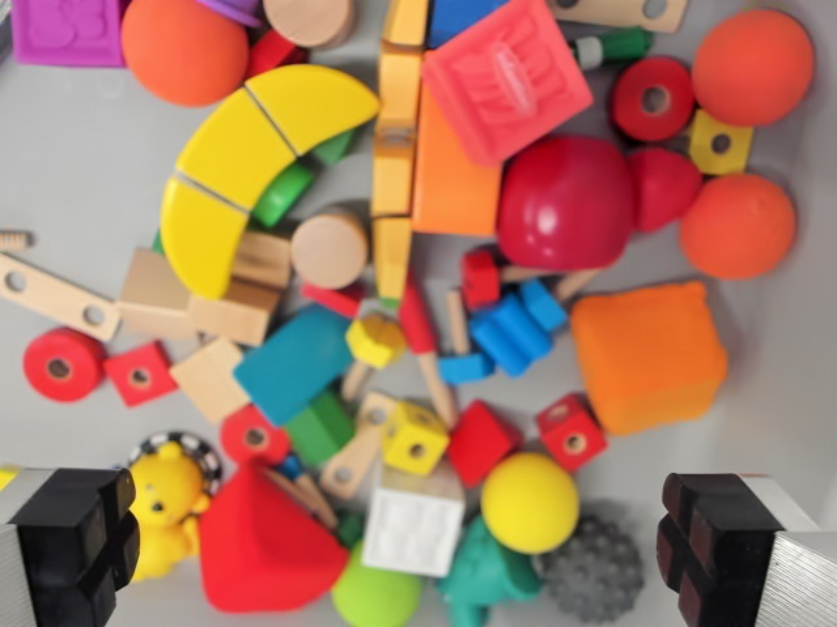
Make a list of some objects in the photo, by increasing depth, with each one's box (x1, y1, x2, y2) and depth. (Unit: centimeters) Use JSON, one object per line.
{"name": "pink embossed block", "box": [424, 0, 594, 166], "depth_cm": 28.9}
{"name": "orange ball", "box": [122, 0, 248, 107], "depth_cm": 31.7}
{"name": "pink embossed block", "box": [12, 0, 127, 67], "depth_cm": 32.9}
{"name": "red toy apple", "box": [498, 136, 634, 270], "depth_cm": 34.1}
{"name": "orange ball", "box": [692, 9, 815, 127], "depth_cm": 35.1}
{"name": "orange cube", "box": [412, 89, 502, 236], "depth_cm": 35.6}
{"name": "orange ball", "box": [680, 175, 796, 280], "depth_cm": 36.5}
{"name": "red toy apple", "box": [629, 148, 702, 233], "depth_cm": 36.8}
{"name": "teal rectangular block", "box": [234, 306, 353, 426], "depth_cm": 39.3}
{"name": "orange cube", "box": [570, 282, 727, 435], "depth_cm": 39.6}
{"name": "red pyramid block", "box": [200, 465, 348, 613], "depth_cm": 39.7}
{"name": "yellow ball", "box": [481, 453, 579, 555], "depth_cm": 41.2}
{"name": "white embossed block", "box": [362, 461, 466, 577], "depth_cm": 41.8}
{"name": "yellow bear figurine", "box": [129, 442, 211, 581], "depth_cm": 42.4}
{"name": "dark gray spiky ball", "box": [541, 516, 643, 623], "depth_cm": 42.4}

